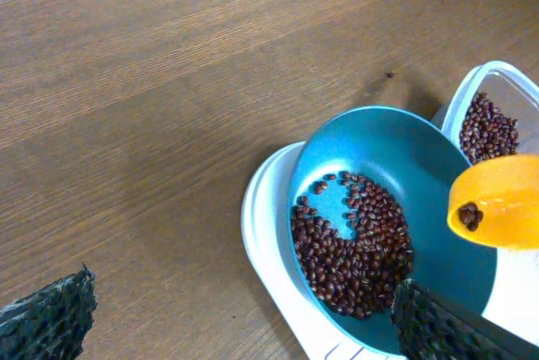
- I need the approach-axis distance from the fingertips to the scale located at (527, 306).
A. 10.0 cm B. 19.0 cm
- B
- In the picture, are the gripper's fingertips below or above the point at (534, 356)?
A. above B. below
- A
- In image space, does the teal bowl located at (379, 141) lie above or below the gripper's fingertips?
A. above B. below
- A
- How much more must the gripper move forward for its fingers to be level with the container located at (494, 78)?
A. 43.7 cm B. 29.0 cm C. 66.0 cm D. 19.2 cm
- B
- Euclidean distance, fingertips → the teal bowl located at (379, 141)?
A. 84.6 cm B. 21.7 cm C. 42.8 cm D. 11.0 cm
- B
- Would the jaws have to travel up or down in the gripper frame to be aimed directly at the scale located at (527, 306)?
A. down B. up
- A
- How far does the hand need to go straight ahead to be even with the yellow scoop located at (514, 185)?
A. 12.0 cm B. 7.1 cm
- B
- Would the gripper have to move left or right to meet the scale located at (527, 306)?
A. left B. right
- B
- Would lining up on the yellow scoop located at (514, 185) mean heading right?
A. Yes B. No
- A
